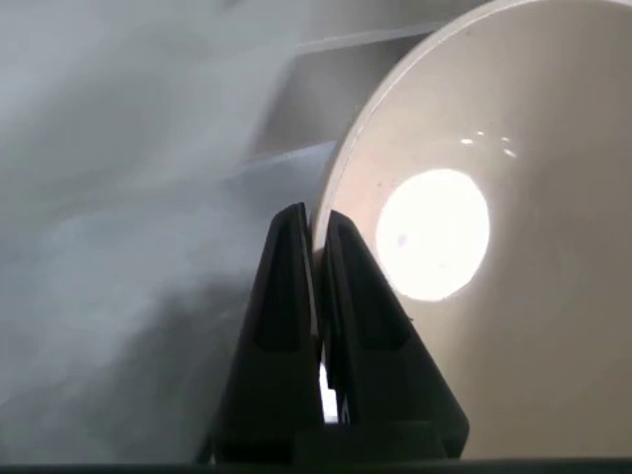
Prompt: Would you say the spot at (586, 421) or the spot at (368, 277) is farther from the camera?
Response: spot at (586, 421)

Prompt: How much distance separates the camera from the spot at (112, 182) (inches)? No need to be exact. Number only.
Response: 18

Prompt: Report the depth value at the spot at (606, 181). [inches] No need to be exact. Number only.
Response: 6

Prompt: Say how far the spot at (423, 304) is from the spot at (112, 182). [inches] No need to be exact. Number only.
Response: 16

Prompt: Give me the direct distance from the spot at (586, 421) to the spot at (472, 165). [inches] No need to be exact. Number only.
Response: 4

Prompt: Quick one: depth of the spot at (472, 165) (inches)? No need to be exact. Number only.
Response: 7

